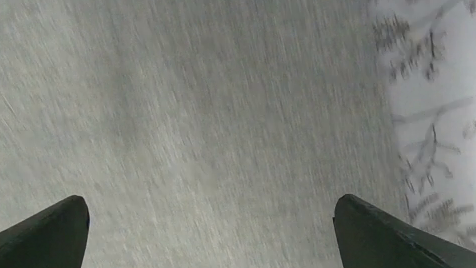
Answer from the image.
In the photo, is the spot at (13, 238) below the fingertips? yes
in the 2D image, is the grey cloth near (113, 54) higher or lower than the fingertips higher
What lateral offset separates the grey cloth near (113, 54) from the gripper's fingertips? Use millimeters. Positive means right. -42
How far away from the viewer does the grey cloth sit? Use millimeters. 187
